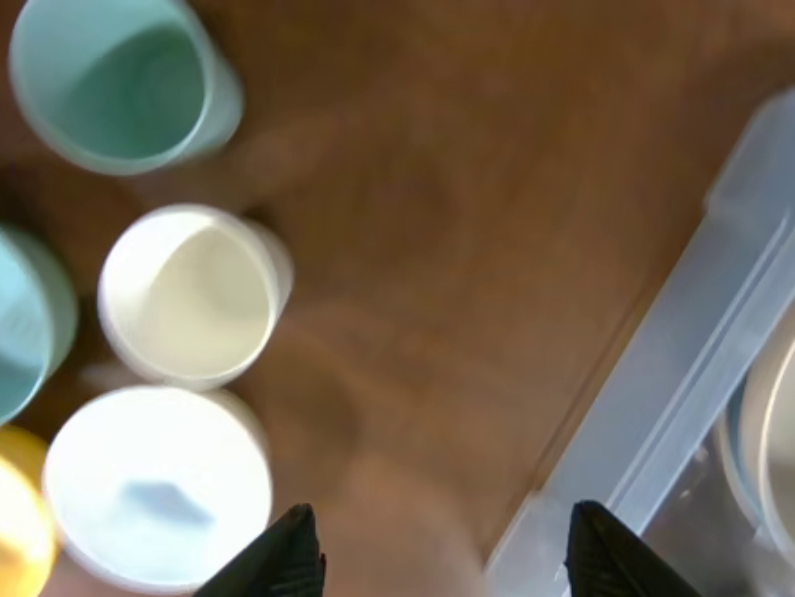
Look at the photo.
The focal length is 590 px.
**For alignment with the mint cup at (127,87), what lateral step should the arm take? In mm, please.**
left: 168 mm

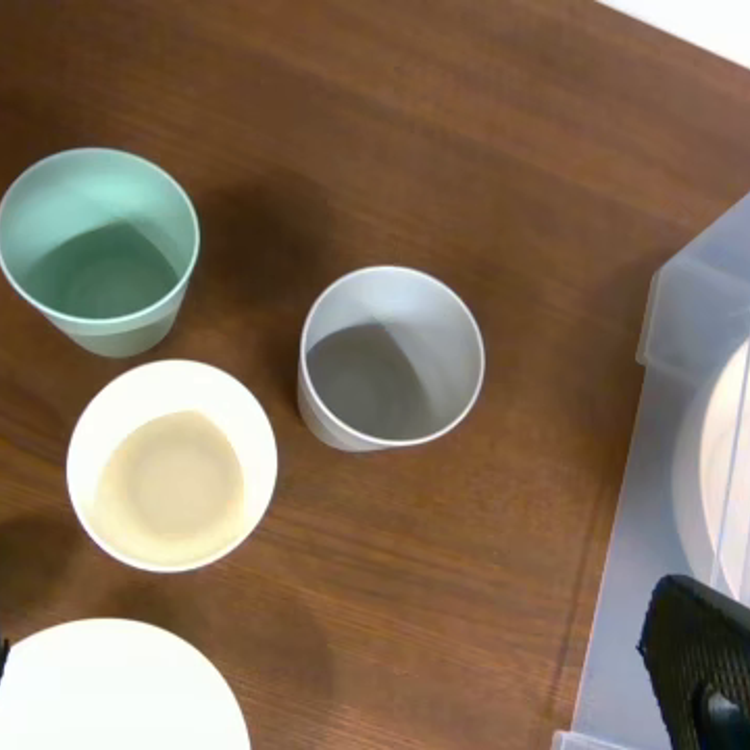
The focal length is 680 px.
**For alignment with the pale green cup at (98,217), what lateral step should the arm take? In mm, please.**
left: 106 mm

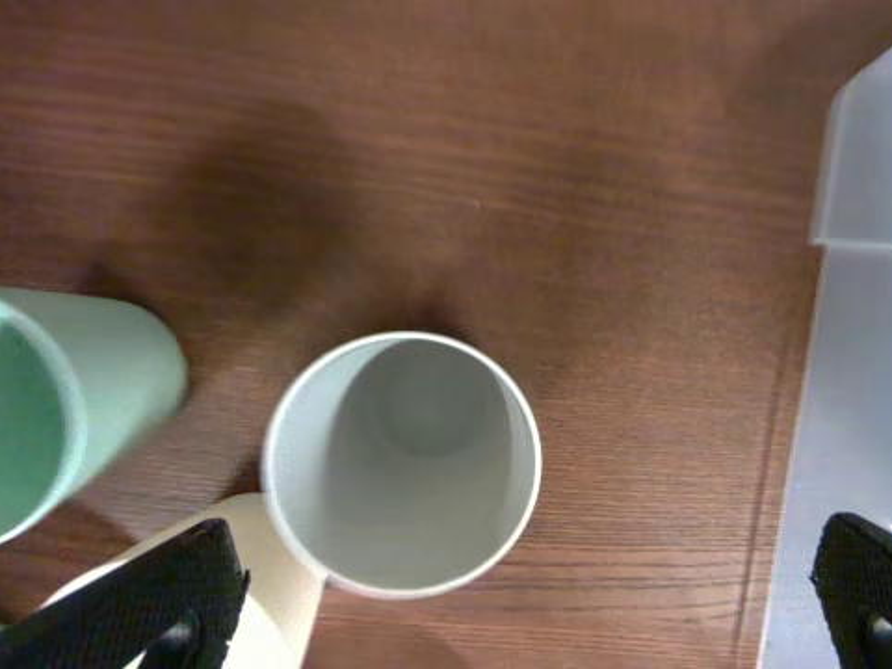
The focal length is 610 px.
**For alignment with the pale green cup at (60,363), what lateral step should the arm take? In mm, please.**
left: 128 mm

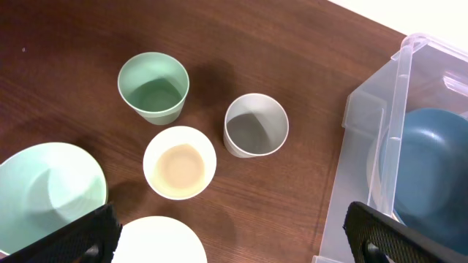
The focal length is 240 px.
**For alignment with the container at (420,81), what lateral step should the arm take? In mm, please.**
right: 275 mm

